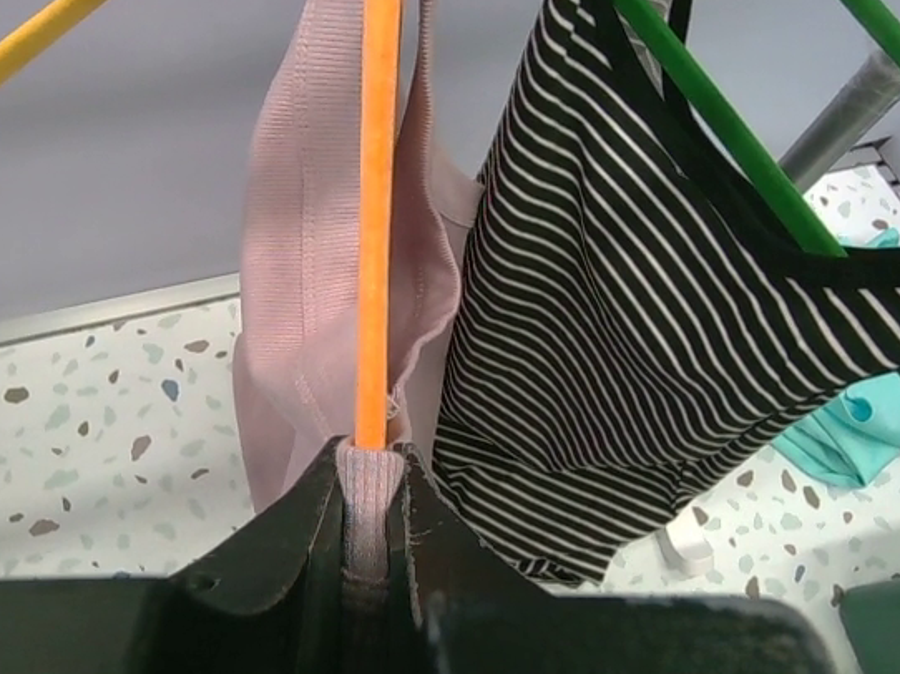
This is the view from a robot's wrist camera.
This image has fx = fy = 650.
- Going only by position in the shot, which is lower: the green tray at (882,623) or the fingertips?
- the green tray at (882,623)
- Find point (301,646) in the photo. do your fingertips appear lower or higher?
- higher
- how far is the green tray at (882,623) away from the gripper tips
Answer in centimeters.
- around 12.0 cm
